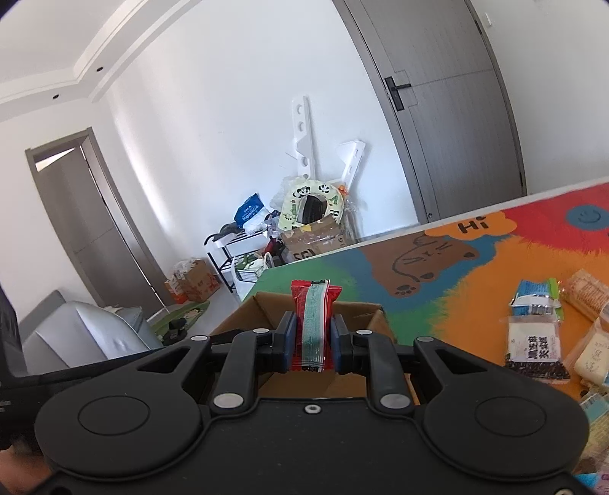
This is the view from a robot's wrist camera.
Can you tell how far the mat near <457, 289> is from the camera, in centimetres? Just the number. 31.7
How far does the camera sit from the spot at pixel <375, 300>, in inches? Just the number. 14.6
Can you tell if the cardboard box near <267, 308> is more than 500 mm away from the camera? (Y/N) N
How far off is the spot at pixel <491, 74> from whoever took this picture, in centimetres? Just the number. 127.6
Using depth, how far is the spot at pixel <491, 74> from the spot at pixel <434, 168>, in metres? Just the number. 0.780
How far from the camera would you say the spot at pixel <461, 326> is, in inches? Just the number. 10.5
